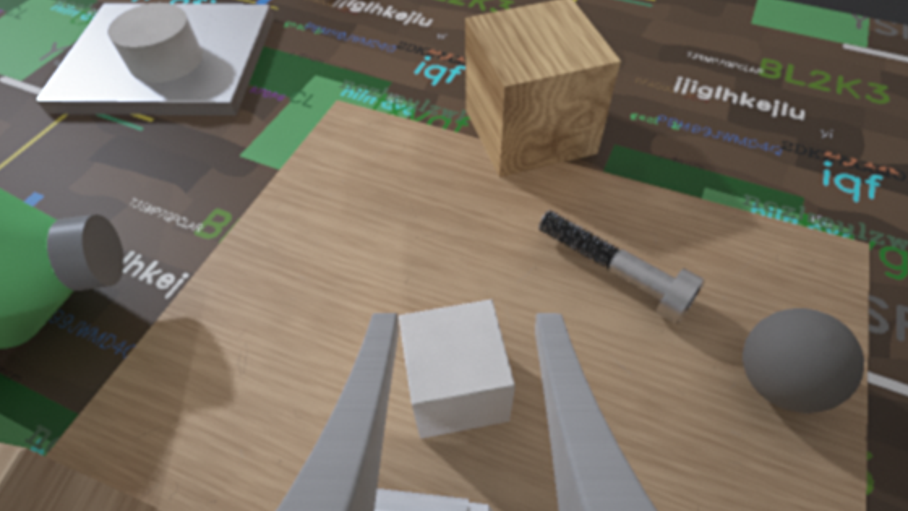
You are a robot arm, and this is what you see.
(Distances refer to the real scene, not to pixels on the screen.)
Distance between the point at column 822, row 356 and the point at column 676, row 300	5.5 cm
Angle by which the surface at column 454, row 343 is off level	0°
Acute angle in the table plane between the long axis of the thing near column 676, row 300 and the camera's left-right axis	39°
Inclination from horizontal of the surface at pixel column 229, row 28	0°
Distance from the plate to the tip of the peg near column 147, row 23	2.4 cm
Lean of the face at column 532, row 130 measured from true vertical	0°
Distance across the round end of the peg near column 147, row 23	4.5 cm
